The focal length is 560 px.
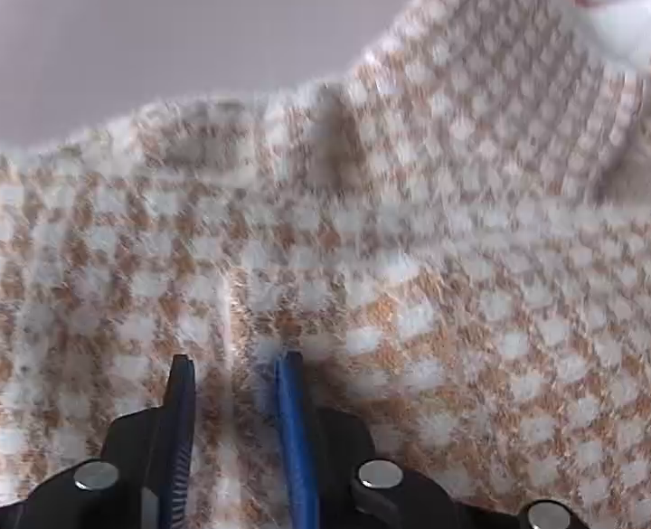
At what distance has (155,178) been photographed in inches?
5.53

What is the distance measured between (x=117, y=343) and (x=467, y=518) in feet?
0.29

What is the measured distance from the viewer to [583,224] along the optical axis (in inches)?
6.49

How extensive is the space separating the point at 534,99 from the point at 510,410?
130mm

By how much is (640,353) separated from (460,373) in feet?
0.18

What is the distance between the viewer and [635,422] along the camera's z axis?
127 millimetres

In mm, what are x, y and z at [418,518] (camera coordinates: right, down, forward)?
(14, 35, 72)

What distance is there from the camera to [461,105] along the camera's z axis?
19.0cm

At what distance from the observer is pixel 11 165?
0.425 feet

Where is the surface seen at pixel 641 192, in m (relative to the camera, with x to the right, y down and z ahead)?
(0.138, -0.029, 0.212)

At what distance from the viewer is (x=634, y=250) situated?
0.522 ft

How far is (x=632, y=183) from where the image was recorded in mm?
213

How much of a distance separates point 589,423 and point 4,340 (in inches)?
5.65

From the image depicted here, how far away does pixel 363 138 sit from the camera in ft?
0.61

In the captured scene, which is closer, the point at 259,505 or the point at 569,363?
the point at 259,505

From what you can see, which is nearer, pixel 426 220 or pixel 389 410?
pixel 389 410

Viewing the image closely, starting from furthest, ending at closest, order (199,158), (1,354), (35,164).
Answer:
(199,158) → (35,164) → (1,354)
